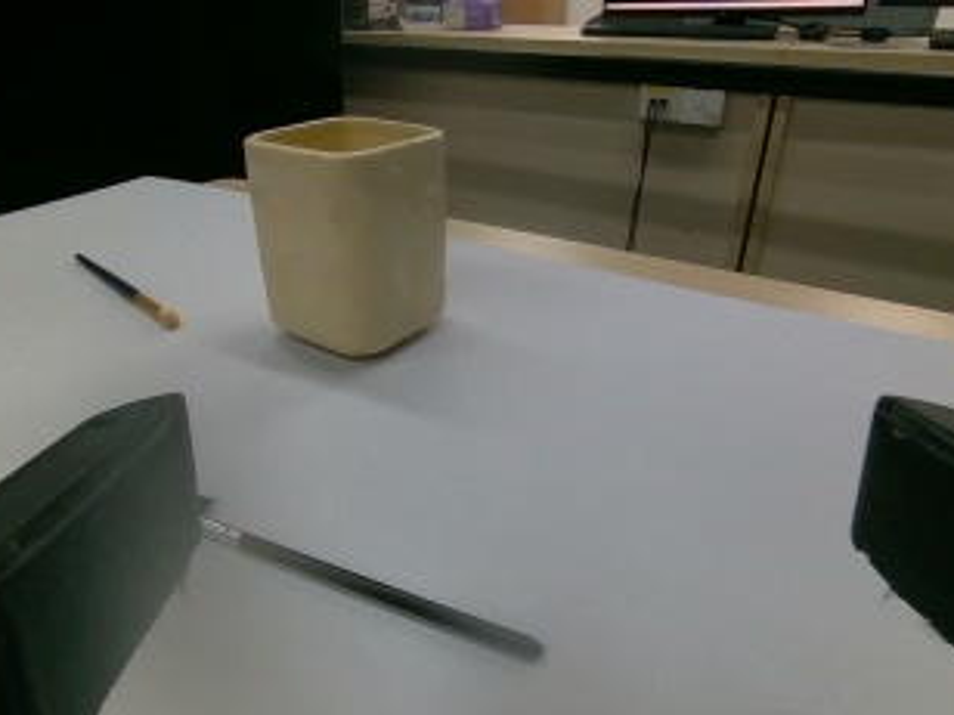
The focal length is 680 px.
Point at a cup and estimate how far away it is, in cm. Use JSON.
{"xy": [342, 171], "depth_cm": 30.7}
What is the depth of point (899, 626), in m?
0.215
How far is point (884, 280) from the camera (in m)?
1.386
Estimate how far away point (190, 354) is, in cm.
37.4
